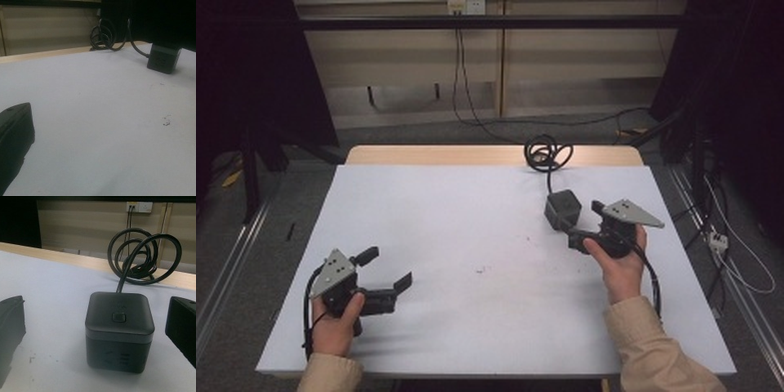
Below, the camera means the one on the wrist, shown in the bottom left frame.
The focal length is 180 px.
Quick one: is the cube at (x=119, y=331) under 3 cm wide? True or false?

false

The cube at (x=119, y=331) or the wall socket at (x=136, y=207), which one's closer?

cube

What's the 3D distance the wall socket at (x=136, y=207) to the cube at (x=119, y=331), in cm?

128.2

